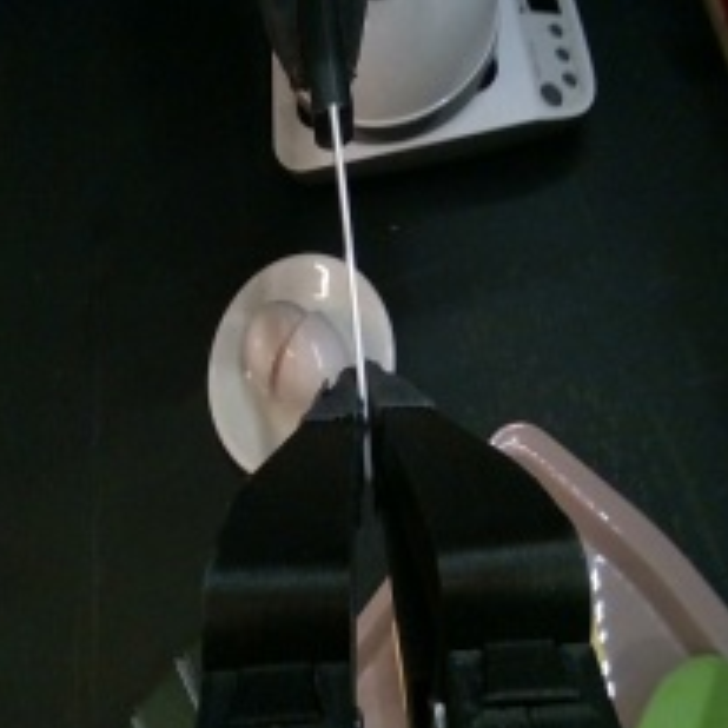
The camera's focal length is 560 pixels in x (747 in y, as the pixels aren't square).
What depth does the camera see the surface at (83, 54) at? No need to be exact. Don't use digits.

seventeen inches

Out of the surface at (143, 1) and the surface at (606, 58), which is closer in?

the surface at (606, 58)

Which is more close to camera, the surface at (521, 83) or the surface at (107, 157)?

the surface at (521, 83)

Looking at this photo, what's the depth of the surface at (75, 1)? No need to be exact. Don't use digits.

eighteen inches

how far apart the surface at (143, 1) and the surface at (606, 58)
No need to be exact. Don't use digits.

fourteen inches

